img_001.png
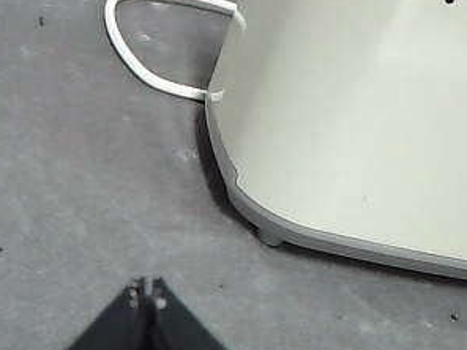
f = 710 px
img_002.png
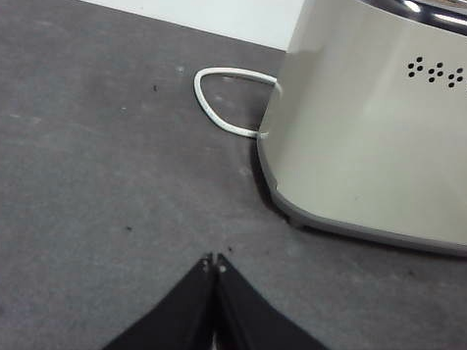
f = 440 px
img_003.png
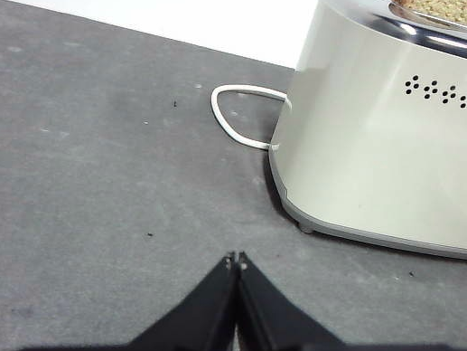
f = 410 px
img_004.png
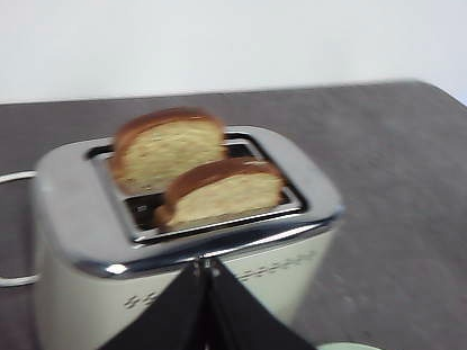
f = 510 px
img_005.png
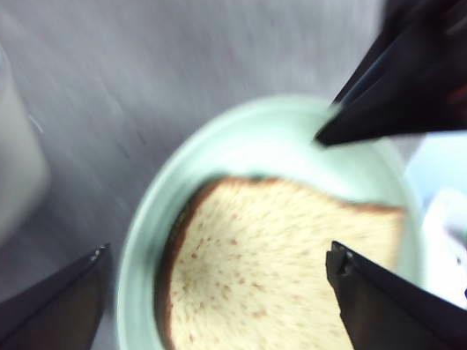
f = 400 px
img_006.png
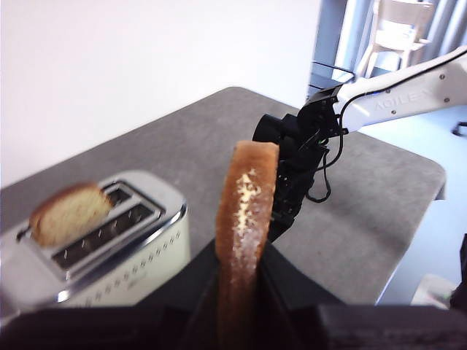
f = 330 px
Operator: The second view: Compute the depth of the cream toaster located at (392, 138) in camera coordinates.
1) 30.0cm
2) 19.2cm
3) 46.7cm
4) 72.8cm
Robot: 1)
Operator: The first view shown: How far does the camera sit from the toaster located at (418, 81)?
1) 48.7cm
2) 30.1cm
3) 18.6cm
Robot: 2)
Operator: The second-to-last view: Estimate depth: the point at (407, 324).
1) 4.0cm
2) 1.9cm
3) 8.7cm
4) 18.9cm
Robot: 3)
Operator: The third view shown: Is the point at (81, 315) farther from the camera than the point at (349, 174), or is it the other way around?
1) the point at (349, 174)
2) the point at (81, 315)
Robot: 1)
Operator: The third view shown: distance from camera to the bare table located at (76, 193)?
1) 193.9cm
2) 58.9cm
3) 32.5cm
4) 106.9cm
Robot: 3)
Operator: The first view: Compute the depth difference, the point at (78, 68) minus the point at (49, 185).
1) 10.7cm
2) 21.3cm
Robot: 1)
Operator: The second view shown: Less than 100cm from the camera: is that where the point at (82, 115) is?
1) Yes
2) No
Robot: 1)
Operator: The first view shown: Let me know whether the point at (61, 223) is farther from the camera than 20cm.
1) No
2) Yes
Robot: 2)
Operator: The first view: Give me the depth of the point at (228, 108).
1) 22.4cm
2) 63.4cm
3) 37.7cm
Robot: 3)
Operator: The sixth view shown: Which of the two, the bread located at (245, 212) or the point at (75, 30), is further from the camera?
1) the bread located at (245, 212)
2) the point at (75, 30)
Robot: 2)
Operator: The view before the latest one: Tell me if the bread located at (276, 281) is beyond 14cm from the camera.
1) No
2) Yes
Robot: 2)
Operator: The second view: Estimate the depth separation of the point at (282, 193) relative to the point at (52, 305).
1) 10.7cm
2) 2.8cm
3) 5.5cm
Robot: 1)
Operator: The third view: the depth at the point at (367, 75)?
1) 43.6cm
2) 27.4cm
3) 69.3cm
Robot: 2)
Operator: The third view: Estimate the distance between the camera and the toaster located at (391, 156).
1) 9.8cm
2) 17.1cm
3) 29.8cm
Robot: 3)
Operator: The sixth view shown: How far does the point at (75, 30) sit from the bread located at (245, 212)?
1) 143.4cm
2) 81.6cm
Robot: 2)
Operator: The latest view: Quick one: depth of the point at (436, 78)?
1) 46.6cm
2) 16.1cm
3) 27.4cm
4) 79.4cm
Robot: 1)
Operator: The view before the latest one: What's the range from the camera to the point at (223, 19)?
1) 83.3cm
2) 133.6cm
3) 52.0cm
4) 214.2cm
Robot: 3)
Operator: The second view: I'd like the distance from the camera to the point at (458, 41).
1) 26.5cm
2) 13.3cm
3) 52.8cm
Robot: 1)
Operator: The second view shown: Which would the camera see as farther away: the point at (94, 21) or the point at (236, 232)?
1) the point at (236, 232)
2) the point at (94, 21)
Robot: 2)
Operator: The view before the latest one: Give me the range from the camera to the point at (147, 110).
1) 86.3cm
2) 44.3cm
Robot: 2)
